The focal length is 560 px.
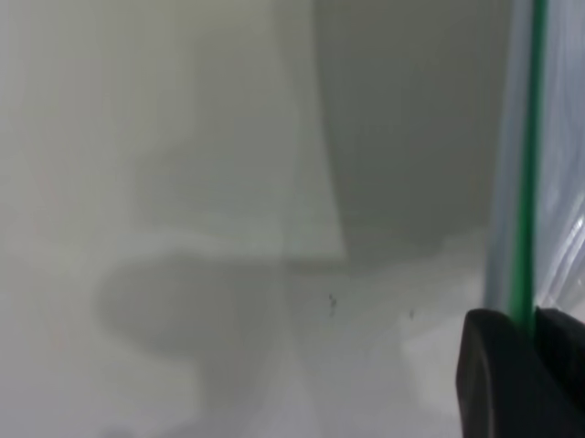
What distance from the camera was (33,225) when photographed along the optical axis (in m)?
0.192

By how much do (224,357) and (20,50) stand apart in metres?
0.128

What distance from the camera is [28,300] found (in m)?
0.189

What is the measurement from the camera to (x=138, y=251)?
0.642ft

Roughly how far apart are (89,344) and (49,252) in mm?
34

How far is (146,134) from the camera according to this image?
0.199 meters

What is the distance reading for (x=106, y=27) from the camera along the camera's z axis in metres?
0.200

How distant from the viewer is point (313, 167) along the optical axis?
206mm

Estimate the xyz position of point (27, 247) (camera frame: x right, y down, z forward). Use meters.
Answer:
(-0.091, 0.007, 0.191)

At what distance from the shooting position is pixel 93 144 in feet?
0.643

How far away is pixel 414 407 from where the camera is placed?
8.03 inches

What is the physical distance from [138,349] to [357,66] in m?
0.127

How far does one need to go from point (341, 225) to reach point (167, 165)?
0.066 m

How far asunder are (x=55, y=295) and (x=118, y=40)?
92mm

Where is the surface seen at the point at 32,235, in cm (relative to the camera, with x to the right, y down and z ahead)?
(-9.0, 0.3, 19.1)

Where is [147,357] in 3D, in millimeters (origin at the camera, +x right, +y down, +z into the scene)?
(-52, 45, 193)

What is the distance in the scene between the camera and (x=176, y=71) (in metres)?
0.202

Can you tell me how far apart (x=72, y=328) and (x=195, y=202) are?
0.059 m
